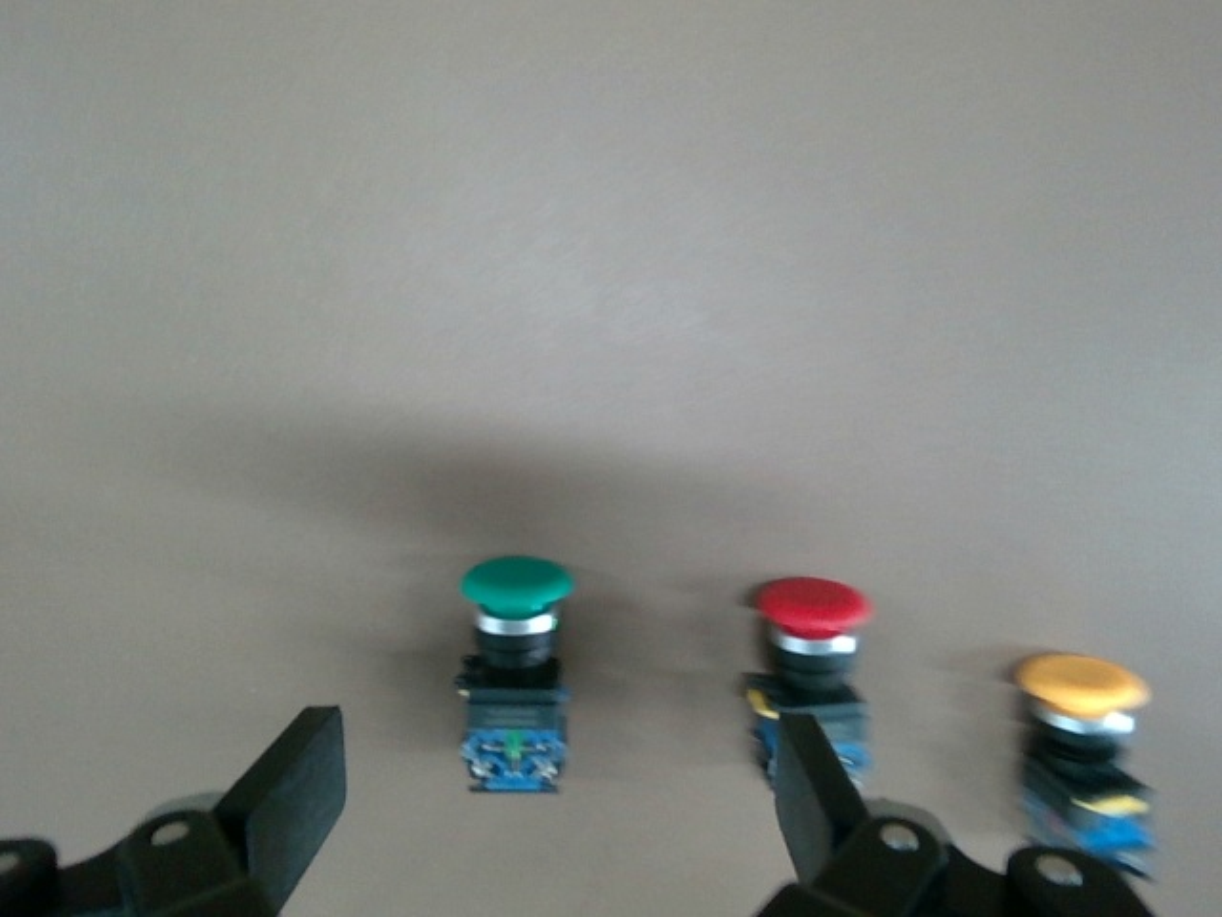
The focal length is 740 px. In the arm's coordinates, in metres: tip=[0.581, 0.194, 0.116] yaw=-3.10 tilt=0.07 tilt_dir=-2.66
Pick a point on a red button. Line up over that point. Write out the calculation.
Red button: at (814, 661)
Where the gripper would land: (564, 608)
Gap right in the picture ≈ 0.087 m
Gap up in the picture ≈ -0.021 m
Picture right, in the arm's axes = (cos(yaw), sin(yaw)) = (cos(-3.10), sin(-3.10)) = (-0.999, -0.042)
Picture up, in the arm's axes = (-sin(yaw), cos(yaw)) = (0.042, -0.999)
Move = gap right × picture right + gap up × picture up = 0.087 × (-0.999, -0.042) + (-0.021) × (0.042, -0.999) = (-0.088, 0.017) m
Target = tip + move = (0.581, 0.194) + (-0.088, 0.017) = (0.493, 0.211) m
Distance to move = √((-0.088)² + 0.017²) = 0.090 m
Lined up already (within 0.02 m)? 0.090 ≥ 0.02, so no
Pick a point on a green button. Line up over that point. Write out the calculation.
Green button: at (516, 669)
Where the gripper would land: (564, 608)
Gap right in the picture ≈ -0.017 m
Gap up in the picture ≈ -0.020 m
Picture right, in the arm's axes = (cos(yaw), sin(yaw)) = (cos(-3.10), sin(-3.10)) = (-0.999, -0.042)
Picture up, in the arm's axes = (-sin(yaw), cos(yaw)) = (0.042, -0.999)
Move = gap right × picture right + gap up × picture up = -0.017 × (-0.999, -0.042) + (-0.020) × (0.042, -0.999) = (0.016, 0.021) m
Target = tip + move = (0.581, 0.194) + (0.016, 0.021) = (0.597, 0.215) m
Distance to move = √(0.016² + 0.021²) = 0.026 m
Lined up already (within 0.02 m)? 0.026 ≥ 0.02, so no
